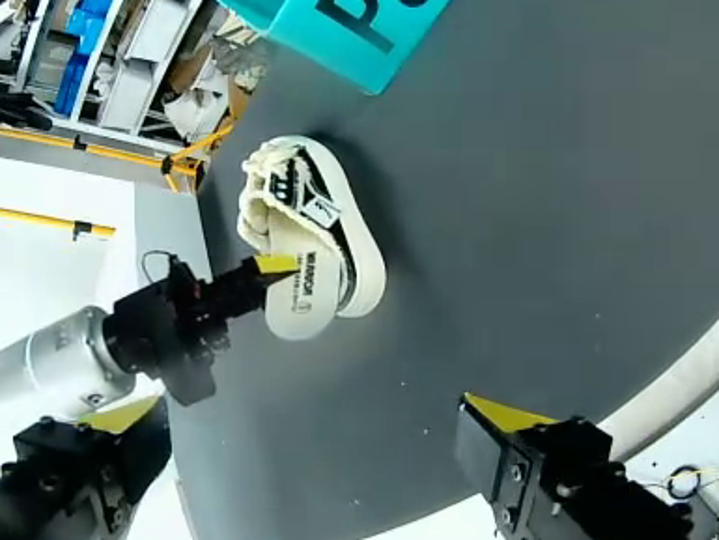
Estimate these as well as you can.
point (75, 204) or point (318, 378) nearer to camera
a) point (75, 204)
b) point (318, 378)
b)
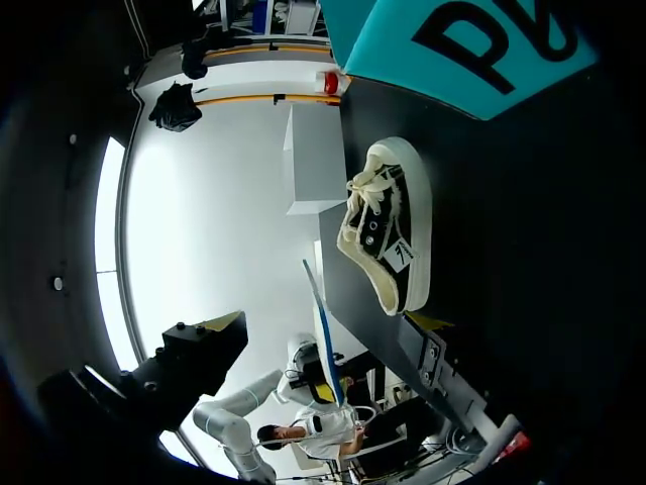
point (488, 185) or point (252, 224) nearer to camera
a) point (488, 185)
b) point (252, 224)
a)
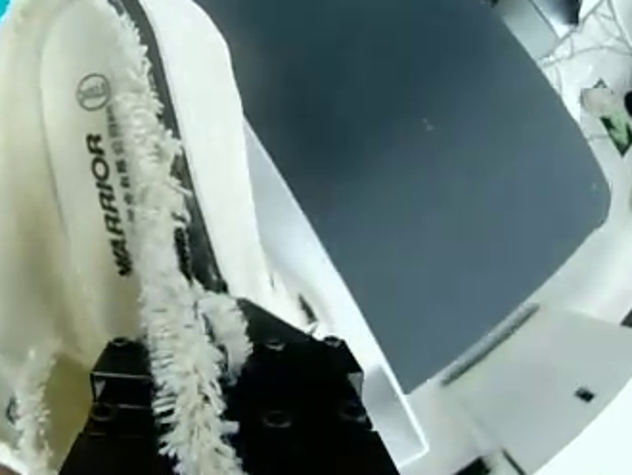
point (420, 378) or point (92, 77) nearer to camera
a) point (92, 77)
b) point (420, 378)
a)
